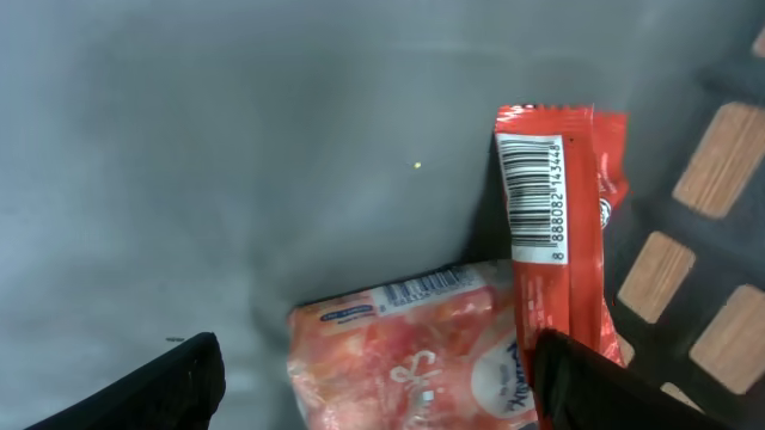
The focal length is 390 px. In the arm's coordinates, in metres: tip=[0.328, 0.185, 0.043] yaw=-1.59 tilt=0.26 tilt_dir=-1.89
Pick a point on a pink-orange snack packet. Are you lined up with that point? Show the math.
Pink-orange snack packet: pixel (407, 348)
Where the gripper would land: (370, 321)
Error right in the picture ~ 0.009 m
Error up in the picture ~ -0.007 m
Picture right, in the arm's axes = (cos(yaw), sin(yaw)) = (cos(-1.59), sin(-1.59)) = (-0.019, -1.000)
Picture up, in the arm's axes = (-sin(yaw), cos(yaw)) = (1.000, -0.019)
Move = error right * picture right + error up * picture up = 0.009 * (-0.019, -1.000) + (-0.007) * (1.000, -0.019) = (-0.007, -0.009) m
Goal = tip + move = (0.328, 0.185) + (-0.007, -0.009) = (0.321, 0.176) m
Distance to move = sqrt((-0.007)**2 + (-0.009)**2) = 0.011 m
Lined up (within 0.02 m)? 0.011 < 0.02, so yes
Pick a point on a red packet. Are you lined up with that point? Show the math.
Red packet: pixel (562, 256)
Where the gripper would land: (370, 321)
Error right in the picture ~ 0.046 m
Error up in the picture ~ 0.022 m
Picture right, in the arm's axes = (cos(yaw), sin(yaw)) = (cos(-1.59), sin(-1.59)) = (-0.019, -1.000)
Picture up, in the arm's axes = (-sin(yaw), cos(yaw)) = (1.000, -0.019)
Move = error right * picture right + error up * picture up = 0.046 * (-0.019, -1.000) + 0.022 * (1.000, -0.019) = (0.021, -0.046) m
Goal = tip + move = (0.328, 0.185) + (0.021, -0.046) = (0.349, 0.139) m
Distance to move = sqrt(0.021**2 + (-0.046)**2) = 0.051 m
Lined up (within 0.02 m)? 0.051 >= 0.02, so no
